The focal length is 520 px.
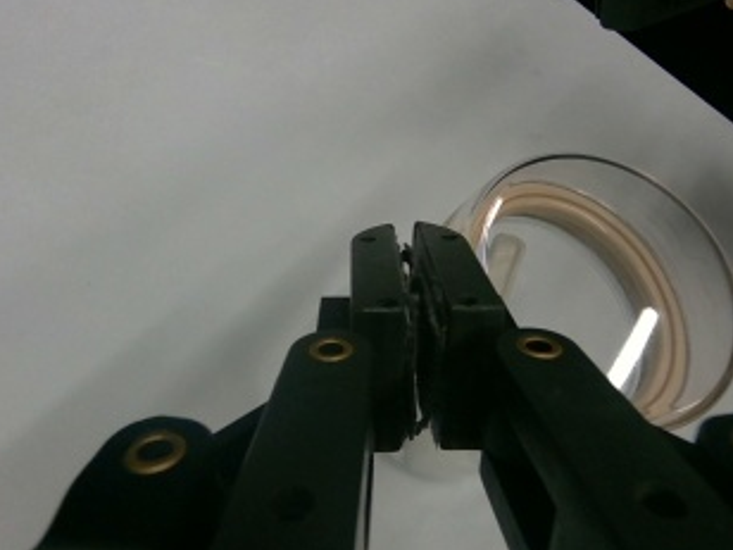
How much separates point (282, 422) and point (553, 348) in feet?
0.132

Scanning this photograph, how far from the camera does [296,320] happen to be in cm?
21.7

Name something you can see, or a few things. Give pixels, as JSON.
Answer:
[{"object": "jar", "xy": [624, 289]}]

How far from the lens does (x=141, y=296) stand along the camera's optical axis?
0.659 ft

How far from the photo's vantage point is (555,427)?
0.059 metres

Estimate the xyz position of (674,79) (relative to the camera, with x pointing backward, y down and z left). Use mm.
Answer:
(-393, -149, -236)

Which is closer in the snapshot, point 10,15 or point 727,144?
point 10,15

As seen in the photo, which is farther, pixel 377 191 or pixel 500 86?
pixel 500 86

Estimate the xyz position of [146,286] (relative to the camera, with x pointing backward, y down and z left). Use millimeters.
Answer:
(-203, 5, 87)

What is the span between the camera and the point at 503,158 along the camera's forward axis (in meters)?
0.298

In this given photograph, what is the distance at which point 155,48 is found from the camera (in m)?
0.255

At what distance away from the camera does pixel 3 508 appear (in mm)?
159

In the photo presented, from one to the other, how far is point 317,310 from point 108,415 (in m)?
0.088

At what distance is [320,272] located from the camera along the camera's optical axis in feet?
0.755

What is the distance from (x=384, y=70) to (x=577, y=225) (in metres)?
0.181

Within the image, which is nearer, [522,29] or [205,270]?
[205,270]

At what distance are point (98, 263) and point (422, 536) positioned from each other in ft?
0.535

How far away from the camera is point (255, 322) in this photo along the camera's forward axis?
0.211 meters
